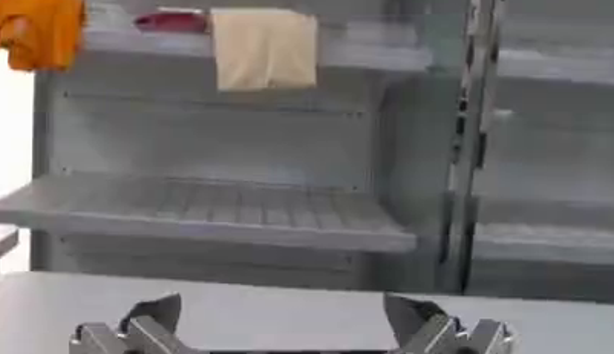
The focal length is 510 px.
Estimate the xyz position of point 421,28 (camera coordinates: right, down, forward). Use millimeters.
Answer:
(243, -319, 1118)

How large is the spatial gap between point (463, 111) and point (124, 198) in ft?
2.43

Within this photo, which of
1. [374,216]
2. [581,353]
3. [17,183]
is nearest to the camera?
[581,353]

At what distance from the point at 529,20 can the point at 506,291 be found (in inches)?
29.33

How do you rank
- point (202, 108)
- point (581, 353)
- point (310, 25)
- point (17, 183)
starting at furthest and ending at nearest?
point (17, 183), point (202, 108), point (310, 25), point (581, 353)

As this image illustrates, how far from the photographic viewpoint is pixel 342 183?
1.41 metres

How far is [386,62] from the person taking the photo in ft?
3.29

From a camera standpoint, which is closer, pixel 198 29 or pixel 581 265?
pixel 198 29

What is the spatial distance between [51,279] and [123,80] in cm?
90.0

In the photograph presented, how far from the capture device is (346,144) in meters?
1.39

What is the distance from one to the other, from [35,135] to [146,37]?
1.713ft

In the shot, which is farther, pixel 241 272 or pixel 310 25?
pixel 241 272

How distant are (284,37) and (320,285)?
2.342 ft

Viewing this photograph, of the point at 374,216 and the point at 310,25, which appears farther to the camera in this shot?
the point at 374,216

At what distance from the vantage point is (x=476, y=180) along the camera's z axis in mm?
936

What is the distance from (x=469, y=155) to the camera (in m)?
0.93

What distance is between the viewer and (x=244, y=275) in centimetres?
138.0

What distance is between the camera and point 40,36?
895 mm

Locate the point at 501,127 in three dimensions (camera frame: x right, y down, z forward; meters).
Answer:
(0.521, -0.132, 1.428)

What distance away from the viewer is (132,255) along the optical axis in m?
1.34

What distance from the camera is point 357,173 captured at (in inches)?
55.50

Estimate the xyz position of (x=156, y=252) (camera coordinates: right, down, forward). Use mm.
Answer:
(-411, 205, 1346)

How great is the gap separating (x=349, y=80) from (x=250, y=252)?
0.53 metres
